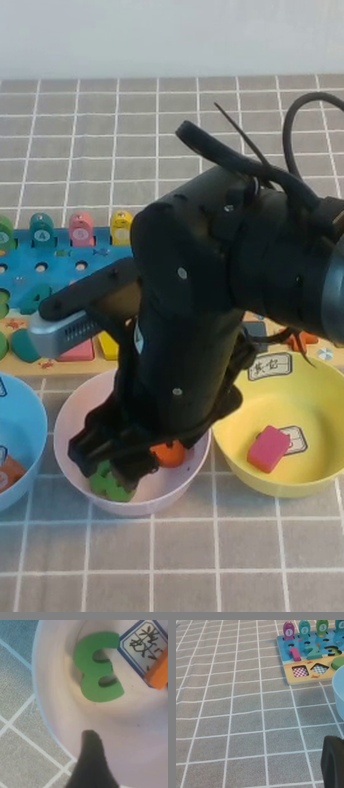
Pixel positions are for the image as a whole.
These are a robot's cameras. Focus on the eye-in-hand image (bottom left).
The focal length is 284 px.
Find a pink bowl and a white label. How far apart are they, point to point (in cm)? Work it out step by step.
Pink bowl: pixel (58, 723), depth ≈ 14.2 cm
White label: pixel (143, 642), depth ≈ 16.3 cm
Difference in the image plane ≈ 6.6 cm
Depth difference = 16.3 - 14.2 = 2.1 cm
Straight-line distance = √(difference in the image plane² + depth difference²) = √(6.6² + 2.1²) = 6.9 cm
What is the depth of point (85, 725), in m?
0.162
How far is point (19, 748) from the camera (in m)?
0.193
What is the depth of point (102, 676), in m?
0.163
